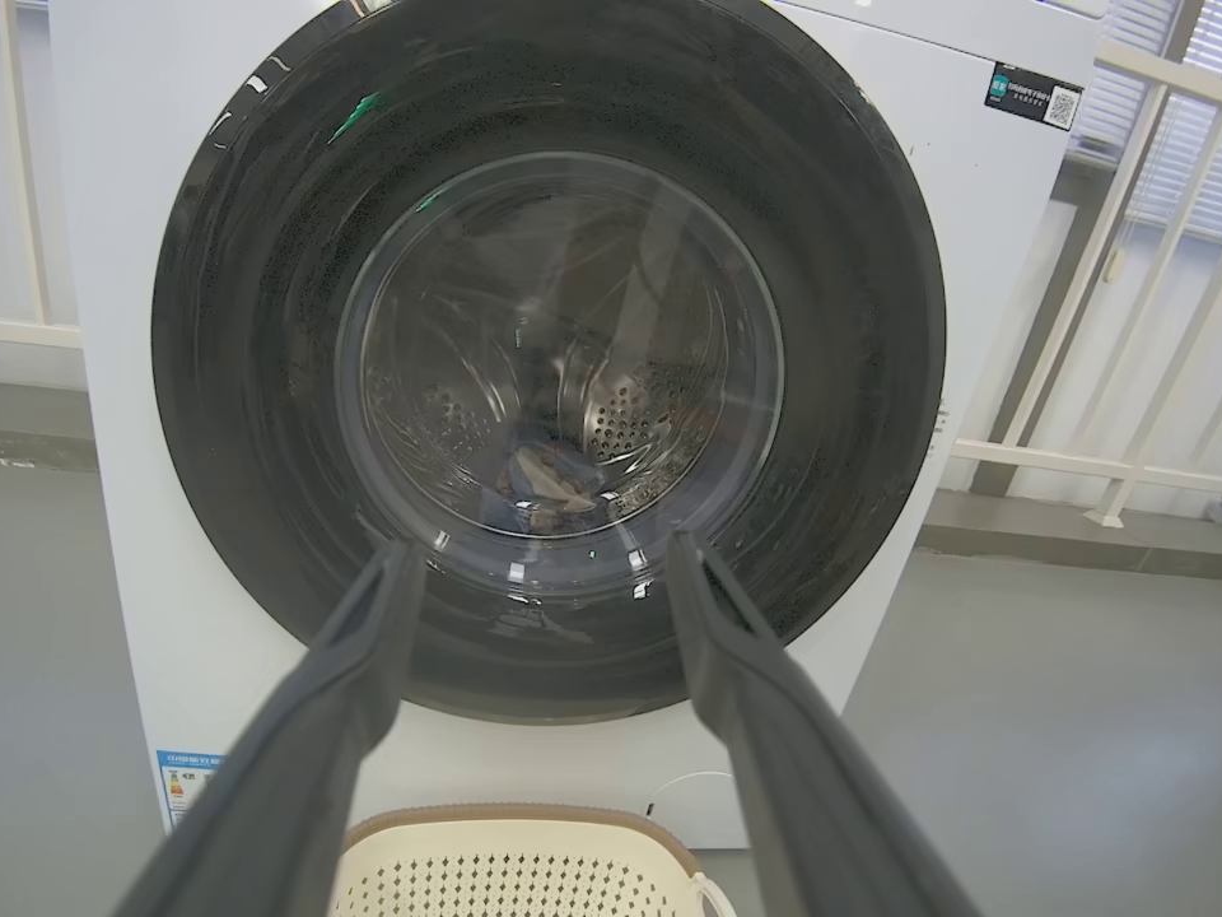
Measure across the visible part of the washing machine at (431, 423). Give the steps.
Actual size ≈ 55.5 cm
Edge pixels: (94, 423), (957, 423)
Size in the image = 957 − 94 = 863 px
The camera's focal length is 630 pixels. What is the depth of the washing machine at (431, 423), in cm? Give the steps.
Distance from the camera = focal length × actual size ÷ size in the image = 630 × 55.5 ÷ 863 = 40.5 cm
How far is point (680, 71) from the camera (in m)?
0.302
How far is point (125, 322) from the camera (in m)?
0.343
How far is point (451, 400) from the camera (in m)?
0.418
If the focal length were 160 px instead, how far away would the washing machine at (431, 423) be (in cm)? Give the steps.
Distance from the camera = focal length × actual size ÷ size in the image = 160 × 55.5 ÷ 863 = 10.3 cm
